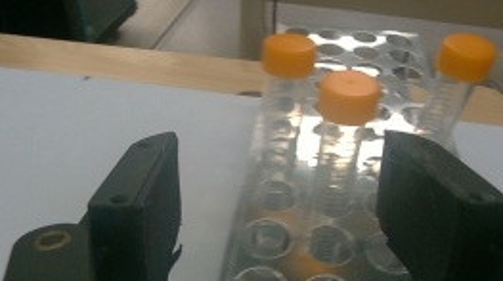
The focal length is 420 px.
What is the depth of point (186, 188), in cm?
28.1
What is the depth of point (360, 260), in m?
0.154
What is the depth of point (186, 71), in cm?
43.4
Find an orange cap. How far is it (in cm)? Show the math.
Pixel: (469, 52)
Opposite edges: (443, 46), (490, 67)
Apparent span = √((490 − 443)² + (67 − 46)²) = 51 px
Physical span ≈ 1.9 cm
Distance from the camera = focal length × physical span ÷ apparent span = 420 × 1.9 ÷ 51 = 15.6 cm
